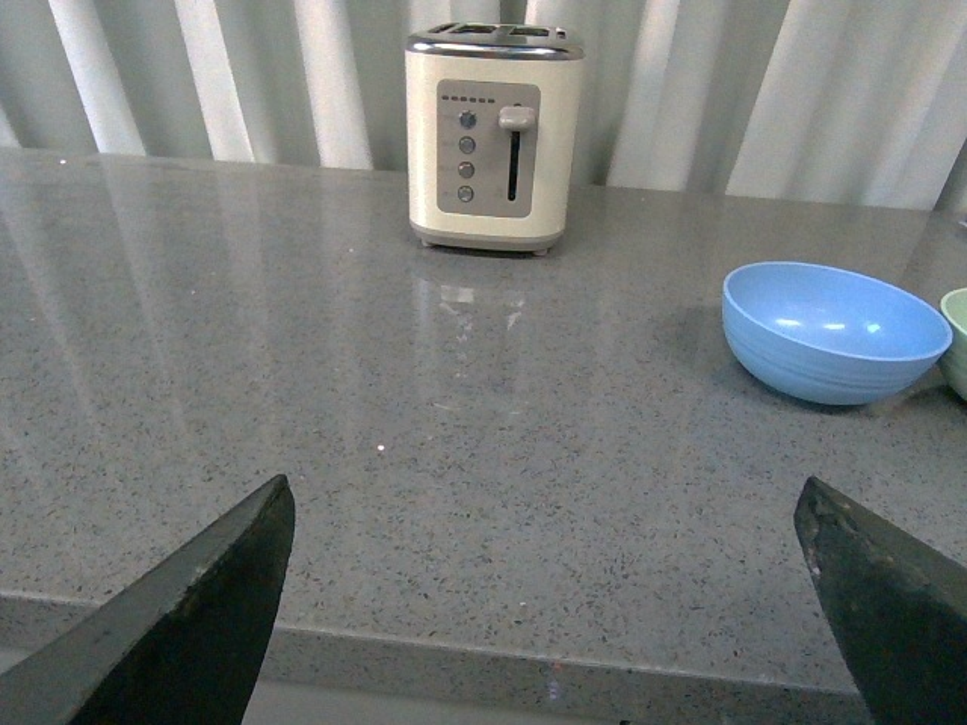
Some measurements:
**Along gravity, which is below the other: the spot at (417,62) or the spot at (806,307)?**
The spot at (806,307)

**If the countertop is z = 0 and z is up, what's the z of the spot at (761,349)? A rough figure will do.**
~0.04 metres

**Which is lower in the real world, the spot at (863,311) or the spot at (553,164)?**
The spot at (863,311)

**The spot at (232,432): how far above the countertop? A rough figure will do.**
~0.00 metres

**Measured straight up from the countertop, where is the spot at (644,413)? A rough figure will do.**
~0.00 metres

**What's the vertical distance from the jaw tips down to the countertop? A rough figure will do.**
~0.15 metres

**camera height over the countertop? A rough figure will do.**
~0.22 metres

